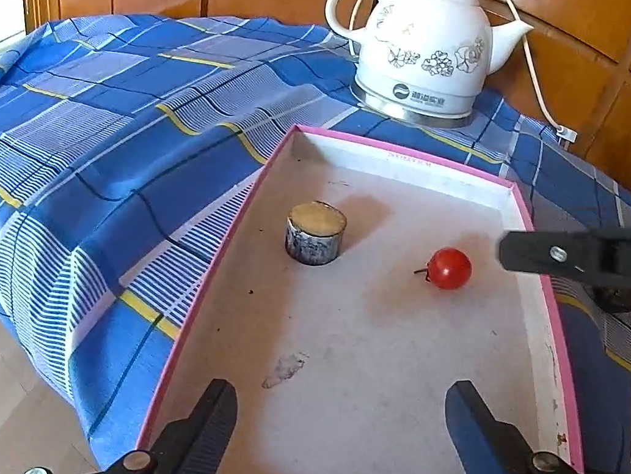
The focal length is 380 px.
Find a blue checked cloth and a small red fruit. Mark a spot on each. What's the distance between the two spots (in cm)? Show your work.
Blue checked cloth: pixel (93, 169), depth: about 23.7 cm
Small red fruit: pixel (449, 268), depth: about 21.2 cm
Difference across the image: about 26.9 cm
Depth difference = 23.7 - 21.2 = 2.5 cm
Total distance = sqrt(difference across the image^2 + depth difference^2) = sqrt(26.9^2 + 2.5^2) = 27.0 cm
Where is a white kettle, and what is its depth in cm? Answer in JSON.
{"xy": [429, 44], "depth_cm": 31.7}
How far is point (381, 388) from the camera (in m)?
0.18
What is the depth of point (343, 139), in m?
0.28
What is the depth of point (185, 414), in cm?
15.1
